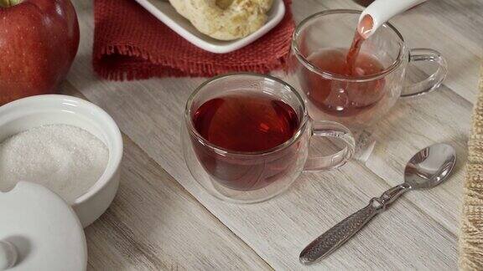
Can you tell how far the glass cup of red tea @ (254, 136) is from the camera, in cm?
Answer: The camera is 69.9 cm from the glass cup of red tea @ (254, 136).
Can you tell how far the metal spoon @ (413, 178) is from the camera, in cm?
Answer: The camera is 72.7 cm from the metal spoon @ (413, 178).
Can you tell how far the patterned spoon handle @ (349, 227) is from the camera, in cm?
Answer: The camera is 69.6 cm from the patterned spoon handle @ (349, 227).
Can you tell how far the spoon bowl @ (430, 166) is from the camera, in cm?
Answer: The camera is 73.3 cm from the spoon bowl @ (430, 166).
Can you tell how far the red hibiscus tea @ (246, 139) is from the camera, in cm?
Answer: The camera is 69.6 cm from the red hibiscus tea @ (246, 139).
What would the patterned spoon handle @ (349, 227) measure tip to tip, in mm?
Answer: Looks like 81 mm.
